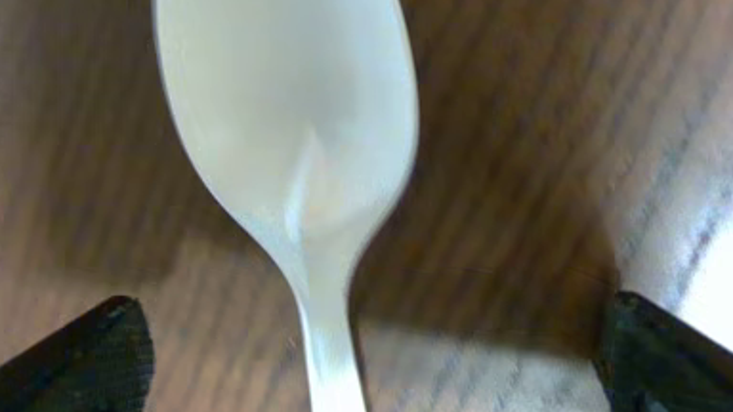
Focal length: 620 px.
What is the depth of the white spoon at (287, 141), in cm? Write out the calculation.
True size ~ 3.8 cm
Edges: (193, 165), (417, 109)
Size in pixels = sqrt((417 - 193)**2 + (165 - 109)**2) = 231 px
Distance = focal length * true size / size in pixels = 620 * 3.8 / 231 = 10.2 cm
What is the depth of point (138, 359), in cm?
9.4
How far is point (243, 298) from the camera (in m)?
0.11
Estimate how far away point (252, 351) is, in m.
0.11
